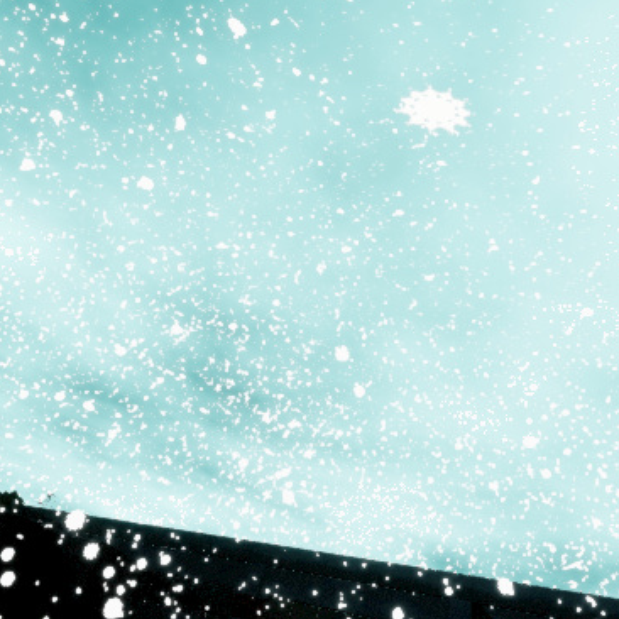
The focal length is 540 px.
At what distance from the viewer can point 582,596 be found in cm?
2360

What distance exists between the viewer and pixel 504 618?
81.2 feet

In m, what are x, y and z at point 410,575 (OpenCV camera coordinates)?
(4.91, 12.04, 27.45)

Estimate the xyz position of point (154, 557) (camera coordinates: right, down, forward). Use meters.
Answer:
(-8.86, 14.00, 35.50)

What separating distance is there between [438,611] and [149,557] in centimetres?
1789

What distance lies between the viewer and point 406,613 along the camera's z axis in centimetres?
2682

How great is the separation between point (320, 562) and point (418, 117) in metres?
32.0

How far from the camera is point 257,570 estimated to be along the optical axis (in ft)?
103

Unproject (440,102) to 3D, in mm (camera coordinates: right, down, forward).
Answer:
(181, -287, 691)

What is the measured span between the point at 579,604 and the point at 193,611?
1954 centimetres

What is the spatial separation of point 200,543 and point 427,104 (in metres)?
36.6

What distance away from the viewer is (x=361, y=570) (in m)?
28.7

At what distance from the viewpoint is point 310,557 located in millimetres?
30435

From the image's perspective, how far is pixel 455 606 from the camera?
25.8m

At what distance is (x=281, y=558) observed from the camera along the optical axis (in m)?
31.2

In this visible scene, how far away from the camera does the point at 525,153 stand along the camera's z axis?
6.24 meters

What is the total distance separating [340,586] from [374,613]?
7.14 feet
